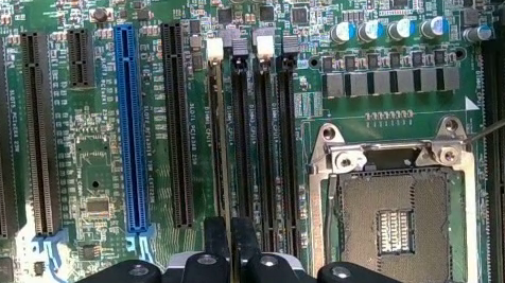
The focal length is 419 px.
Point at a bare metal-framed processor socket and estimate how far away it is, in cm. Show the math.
Position in the image: (394, 222)
Endpoints: (312, 222), (476, 211)
Span in pixels = sqrt((476 - 312)^2 + (222 - 211)^2) = 164 px
True span ≈ 7.6 cm
Distance from the camera = focal length * true span / span in pixels = 419 * 7.6 / 164 = 19.4 cm
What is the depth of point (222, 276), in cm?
10.0
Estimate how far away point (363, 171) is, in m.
0.190
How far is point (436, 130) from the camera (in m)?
0.190
